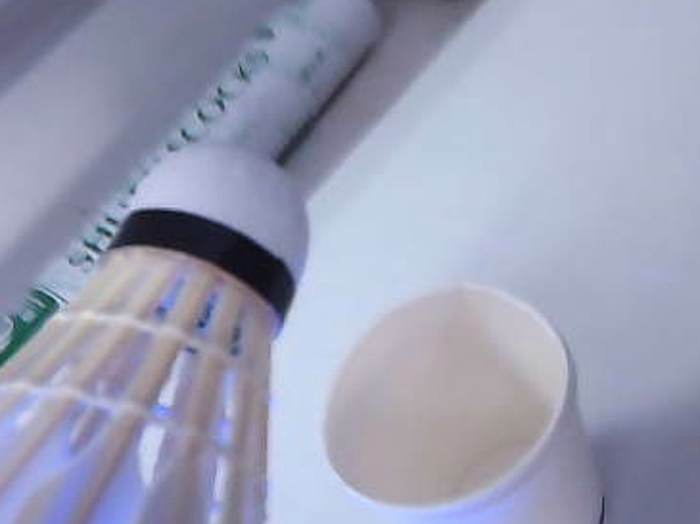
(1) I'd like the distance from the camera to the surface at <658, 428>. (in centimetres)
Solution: The surface at <658, 428> sits about 30.3cm away.
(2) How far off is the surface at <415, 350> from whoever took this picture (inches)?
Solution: 10.2in.
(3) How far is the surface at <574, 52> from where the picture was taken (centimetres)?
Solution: 45.8cm from the camera.
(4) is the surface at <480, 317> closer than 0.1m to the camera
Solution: no
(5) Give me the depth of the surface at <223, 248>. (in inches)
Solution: Somewhere near 4.8in.
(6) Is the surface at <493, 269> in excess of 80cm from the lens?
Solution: no
